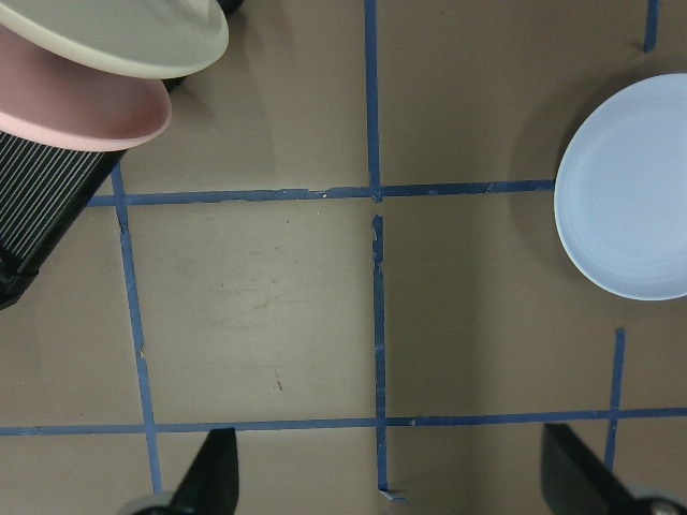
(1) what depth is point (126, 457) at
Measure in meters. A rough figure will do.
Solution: 0.53 meters
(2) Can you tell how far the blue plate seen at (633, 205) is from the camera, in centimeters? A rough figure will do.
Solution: 47 centimeters
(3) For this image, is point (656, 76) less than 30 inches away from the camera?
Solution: yes
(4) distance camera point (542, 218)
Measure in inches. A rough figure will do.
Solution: 19 inches
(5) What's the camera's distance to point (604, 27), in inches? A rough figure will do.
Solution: 17 inches
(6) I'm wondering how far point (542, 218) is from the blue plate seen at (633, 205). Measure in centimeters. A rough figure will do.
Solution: 8 centimeters
